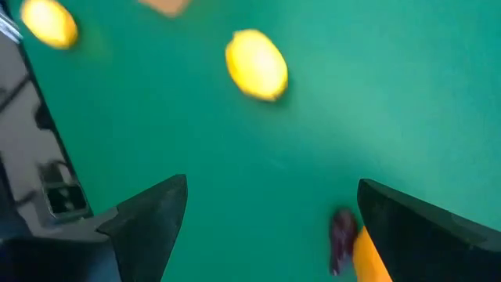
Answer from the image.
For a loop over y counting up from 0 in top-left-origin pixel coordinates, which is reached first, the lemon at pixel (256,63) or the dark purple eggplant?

the lemon

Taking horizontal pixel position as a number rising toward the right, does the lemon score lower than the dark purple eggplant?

yes

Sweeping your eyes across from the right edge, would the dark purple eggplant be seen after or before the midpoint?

before

